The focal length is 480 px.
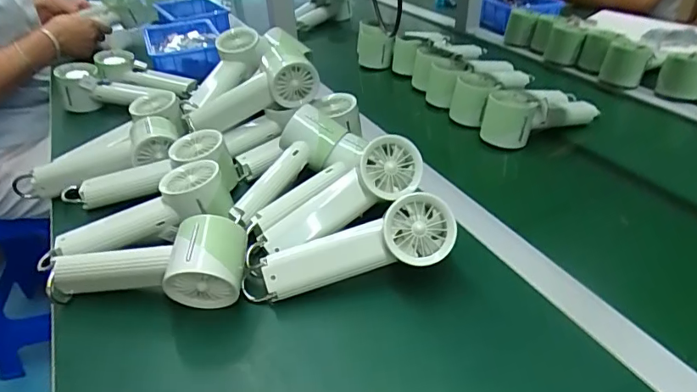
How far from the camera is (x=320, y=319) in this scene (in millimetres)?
421

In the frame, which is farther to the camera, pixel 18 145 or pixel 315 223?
pixel 18 145

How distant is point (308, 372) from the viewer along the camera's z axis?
15.04 inches

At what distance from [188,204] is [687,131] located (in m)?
0.707

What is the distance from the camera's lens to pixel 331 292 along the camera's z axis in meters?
0.442

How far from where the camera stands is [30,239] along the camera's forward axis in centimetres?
118.6

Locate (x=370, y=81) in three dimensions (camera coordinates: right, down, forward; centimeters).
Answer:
(4.4, -23.4, 97.4)

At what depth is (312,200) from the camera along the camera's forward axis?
1.579 feet

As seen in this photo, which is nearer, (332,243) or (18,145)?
(332,243)

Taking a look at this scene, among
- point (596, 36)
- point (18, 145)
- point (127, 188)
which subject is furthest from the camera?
point (18, 145)

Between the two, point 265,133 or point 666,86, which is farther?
point 666,86

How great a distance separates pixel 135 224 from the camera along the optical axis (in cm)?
49.7

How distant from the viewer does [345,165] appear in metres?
0.533

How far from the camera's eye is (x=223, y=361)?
391 millimetres

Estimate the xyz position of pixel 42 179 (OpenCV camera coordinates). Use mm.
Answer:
(-367, -20, 573)

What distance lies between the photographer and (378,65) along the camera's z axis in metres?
0.930

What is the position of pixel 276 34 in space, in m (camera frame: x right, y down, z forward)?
(-0.101, -0.224, 0.663)

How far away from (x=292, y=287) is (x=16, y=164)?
0.857 meters

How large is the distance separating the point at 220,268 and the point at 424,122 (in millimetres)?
499

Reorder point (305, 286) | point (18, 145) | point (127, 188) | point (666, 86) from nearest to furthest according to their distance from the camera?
point (305, 286), point (127, 188), point (666, 86), point (18, 145)

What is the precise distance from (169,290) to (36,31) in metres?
0.819

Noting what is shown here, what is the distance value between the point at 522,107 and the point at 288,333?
1.434ft

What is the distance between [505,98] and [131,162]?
491mm
